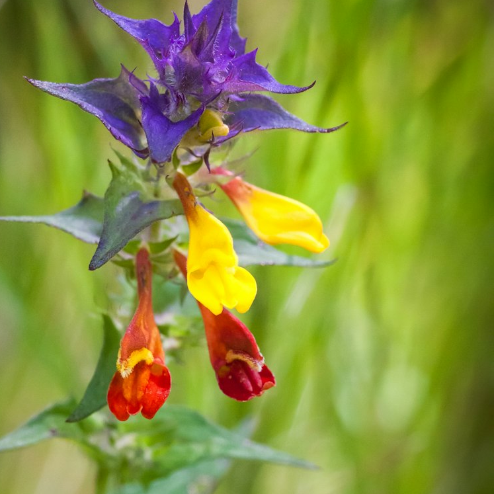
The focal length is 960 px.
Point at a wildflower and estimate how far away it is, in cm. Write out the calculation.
Position in the image: (184, 83)
Opposite edges: (36, 86), (307, 89)
Size in the image = √((307 − 36)² + (89 − 86)²) = 271 px
True size ≈ 3.1 cm
Depth = focal length × true size / size in the image = 960 × 3.1 / 271 = 11.0 cm
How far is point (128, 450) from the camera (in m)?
0.128
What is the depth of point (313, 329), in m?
0.165
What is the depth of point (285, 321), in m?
0.168
